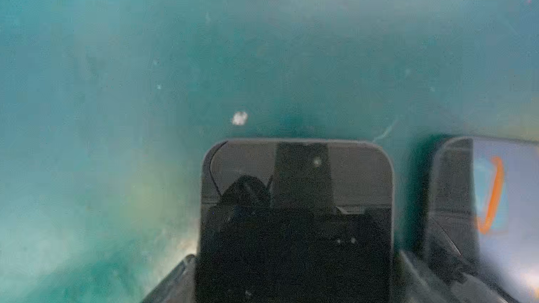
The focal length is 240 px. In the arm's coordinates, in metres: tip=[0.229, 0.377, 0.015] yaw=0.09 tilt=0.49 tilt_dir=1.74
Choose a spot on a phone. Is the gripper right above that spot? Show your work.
Phone: at (295, 187)
Spot straight below the gripper: (289, 267)
Error right in the image ≈ 0.003 m
Error up in the image ≈ 0.032 m
Image right, in the arm's axes = (cos(yaw), sin(yaw)) = (cos(0.09), sin(0.09)) = (0.996, 0.090)
Image up, in the arm's axes = (-sin(yaw), cos(yaw)) = (-0.090, 0.996)
Move = error right × image right + error up × image up = 0.003 × (0.996, 0.090) + 0.032 × (-0.090, 0.996) = (0.000, 0.032) m
Goal = tip + move = (0.229, 0.377) + (0.000, 0.032) = (0.229, 0.409) m
Distance to move = √(0.000² + 0.032²) = 0.032 m
Lined up (within 0.02 m)? 0.032 ≥ 0.02, so no
